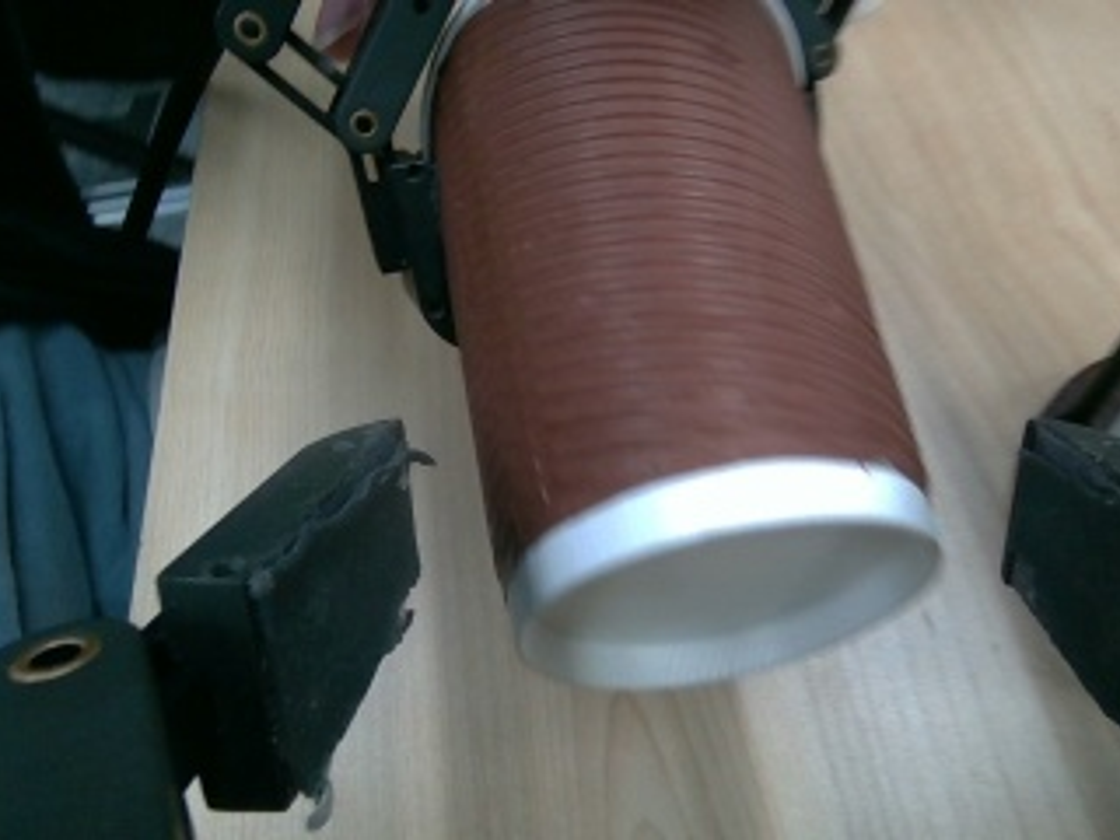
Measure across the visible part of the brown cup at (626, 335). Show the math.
True size ≈ 6.0 cm
Edge pixels: (465, 364), (862, 295)
Size in the image = √((862 - 465)² + (364 - 295)²) = 403 px
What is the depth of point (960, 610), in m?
0.195
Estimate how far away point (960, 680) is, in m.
0.187
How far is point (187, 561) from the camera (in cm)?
6.4
